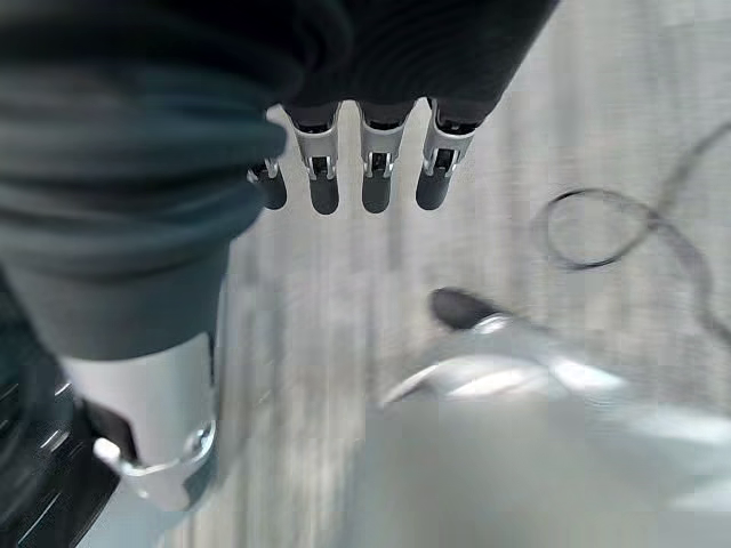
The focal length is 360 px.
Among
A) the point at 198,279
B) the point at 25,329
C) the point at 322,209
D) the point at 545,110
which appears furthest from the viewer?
the point at 545,110

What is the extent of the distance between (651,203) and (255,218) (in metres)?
0.632

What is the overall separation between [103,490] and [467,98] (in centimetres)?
58.7

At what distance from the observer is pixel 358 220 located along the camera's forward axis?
0.601 m

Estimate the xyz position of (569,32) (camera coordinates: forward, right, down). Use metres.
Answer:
(0.534, 0.328, -0.380)

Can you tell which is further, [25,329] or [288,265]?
[288,265]

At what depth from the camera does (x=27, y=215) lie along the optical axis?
48mm

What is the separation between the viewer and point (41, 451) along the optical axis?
417 mm

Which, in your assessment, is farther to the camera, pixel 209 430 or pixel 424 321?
pixel 424 321

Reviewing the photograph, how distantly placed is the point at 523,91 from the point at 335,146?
53.9 cm

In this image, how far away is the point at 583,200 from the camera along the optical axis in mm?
530

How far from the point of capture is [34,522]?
1.297 ft

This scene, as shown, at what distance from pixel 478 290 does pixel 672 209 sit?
278 millimetres

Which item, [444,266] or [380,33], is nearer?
[380,33]

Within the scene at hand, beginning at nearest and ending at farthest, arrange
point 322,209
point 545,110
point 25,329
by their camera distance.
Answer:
1. point 322,209
2. point 25,329
3. point 545,110

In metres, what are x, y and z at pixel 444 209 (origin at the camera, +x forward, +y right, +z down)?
(0.574, 0.154, -0.128)

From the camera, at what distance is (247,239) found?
0.649 m

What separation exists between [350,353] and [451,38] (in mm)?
550

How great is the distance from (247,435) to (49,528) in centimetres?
28.1

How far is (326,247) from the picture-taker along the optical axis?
2.009 feet

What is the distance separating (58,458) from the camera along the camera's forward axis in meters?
0.426

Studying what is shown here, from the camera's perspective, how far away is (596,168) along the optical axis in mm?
525

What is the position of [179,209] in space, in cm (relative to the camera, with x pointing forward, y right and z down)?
(5.4, -2.5, -1.2)
